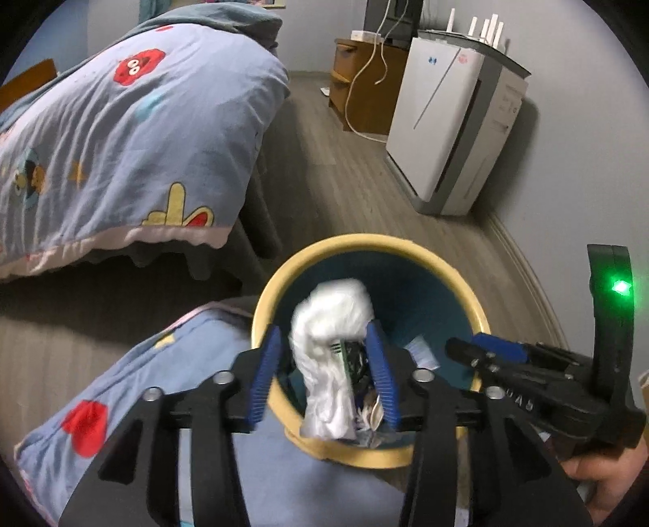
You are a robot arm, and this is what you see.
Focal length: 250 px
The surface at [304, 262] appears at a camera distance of 27.4 cm.
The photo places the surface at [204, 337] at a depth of 23.2 cm.
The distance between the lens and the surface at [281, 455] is 17.4 cm.
